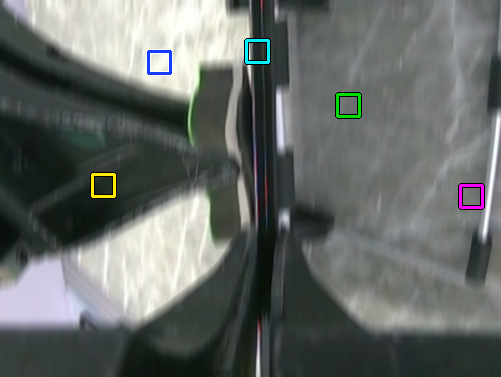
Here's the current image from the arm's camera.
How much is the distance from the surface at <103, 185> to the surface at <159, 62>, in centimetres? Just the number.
27.5

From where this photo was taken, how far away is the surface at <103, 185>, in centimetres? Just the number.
19.1

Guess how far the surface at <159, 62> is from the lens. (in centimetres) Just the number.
44.1

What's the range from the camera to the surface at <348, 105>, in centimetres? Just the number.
29.5

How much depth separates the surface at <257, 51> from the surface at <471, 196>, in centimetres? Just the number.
13.9

